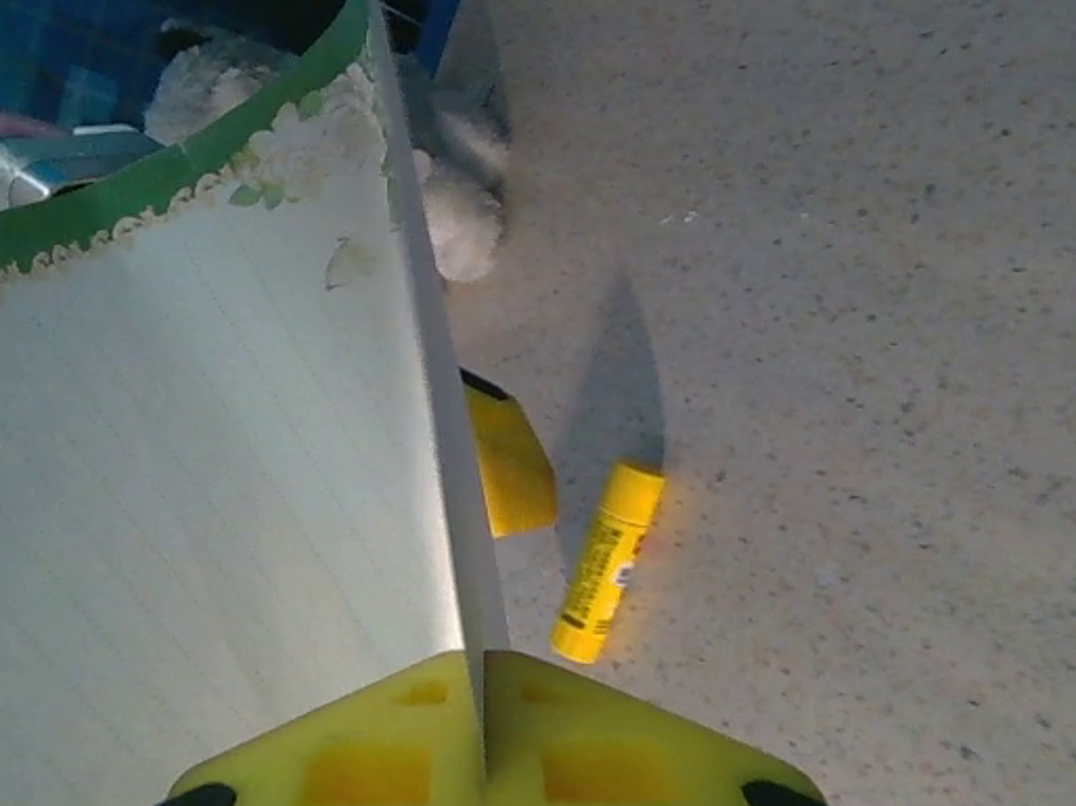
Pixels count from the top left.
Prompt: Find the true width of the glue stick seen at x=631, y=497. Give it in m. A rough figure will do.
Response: about 0.02 metres

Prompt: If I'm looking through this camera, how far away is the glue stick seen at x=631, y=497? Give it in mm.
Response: about 374 millimetres

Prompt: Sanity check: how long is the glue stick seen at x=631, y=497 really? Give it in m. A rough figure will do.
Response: about 0.10 metres

